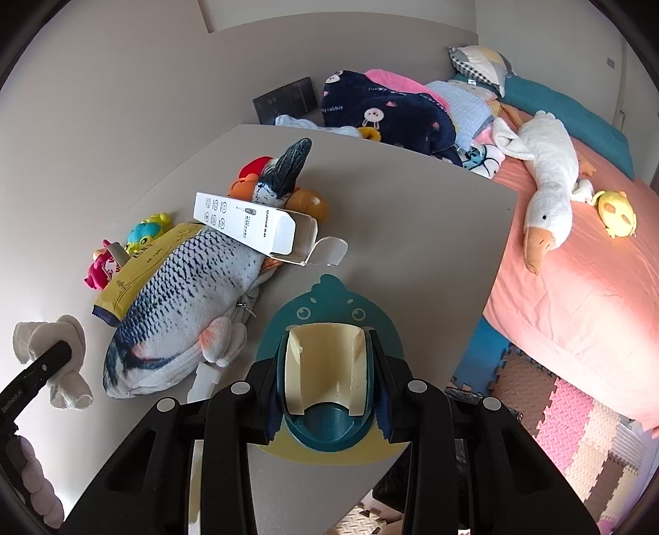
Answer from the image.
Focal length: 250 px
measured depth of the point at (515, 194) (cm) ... 20.2
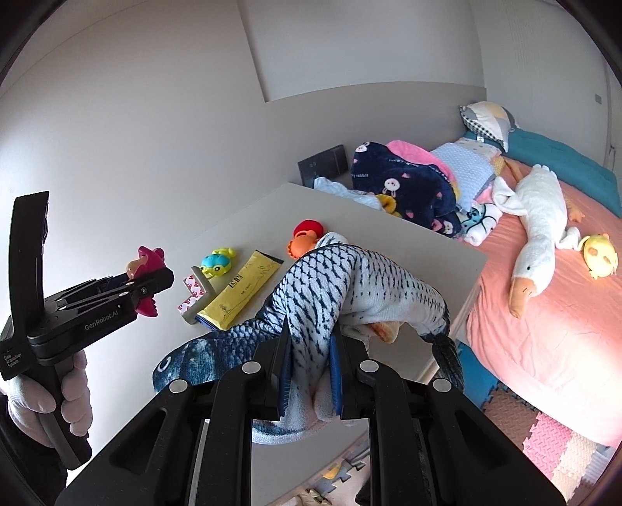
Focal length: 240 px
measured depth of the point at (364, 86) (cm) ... 60.1
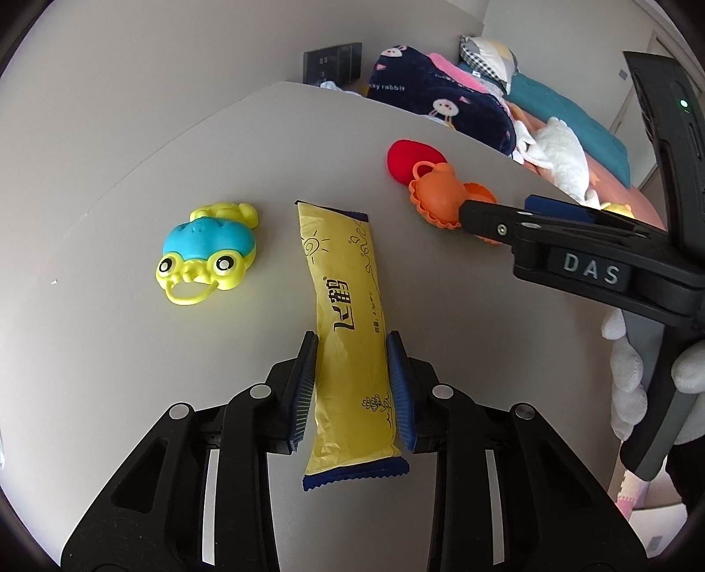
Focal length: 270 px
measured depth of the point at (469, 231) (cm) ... 13.7
